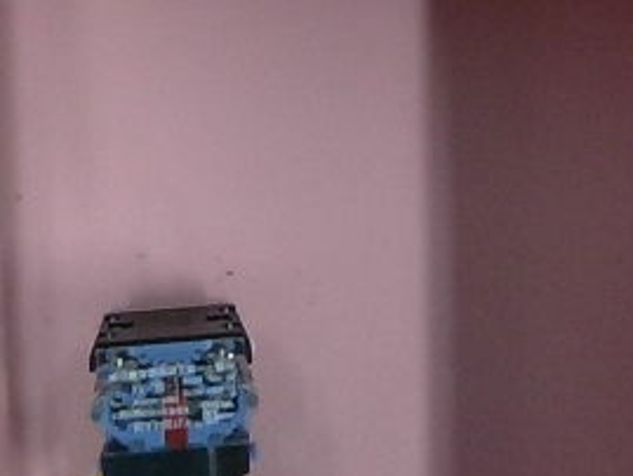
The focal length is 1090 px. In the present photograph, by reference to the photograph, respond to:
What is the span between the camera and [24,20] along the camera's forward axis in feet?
0.809

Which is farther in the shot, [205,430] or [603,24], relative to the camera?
[603,24]

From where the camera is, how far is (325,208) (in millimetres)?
267

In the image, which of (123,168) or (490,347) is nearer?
(123,168)

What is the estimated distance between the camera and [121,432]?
0.240m

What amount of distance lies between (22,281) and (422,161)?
101 mm

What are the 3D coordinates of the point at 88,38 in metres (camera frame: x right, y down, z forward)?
(-0.053, -0.046, 0.250)

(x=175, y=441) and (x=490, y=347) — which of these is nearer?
(x=175, y=441)

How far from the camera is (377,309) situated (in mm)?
274

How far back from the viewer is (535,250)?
277 millimetres

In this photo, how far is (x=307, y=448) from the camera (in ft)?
0.911

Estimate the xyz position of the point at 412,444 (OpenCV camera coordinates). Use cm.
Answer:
(2.4, 5.1, 28.2)

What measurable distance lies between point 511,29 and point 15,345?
14.1cm

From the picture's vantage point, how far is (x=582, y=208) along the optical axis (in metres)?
0.276

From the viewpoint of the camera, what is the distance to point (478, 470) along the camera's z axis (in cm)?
28.5

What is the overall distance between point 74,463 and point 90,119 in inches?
3.30

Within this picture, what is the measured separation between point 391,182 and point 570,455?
8.4 centimetres

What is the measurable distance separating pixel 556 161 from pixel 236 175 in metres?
0.079

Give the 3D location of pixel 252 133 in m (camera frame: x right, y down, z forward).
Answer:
(-0.015, -0.025, 0.261)

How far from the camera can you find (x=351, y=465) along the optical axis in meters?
0.280

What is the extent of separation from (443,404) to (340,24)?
9.8 cm
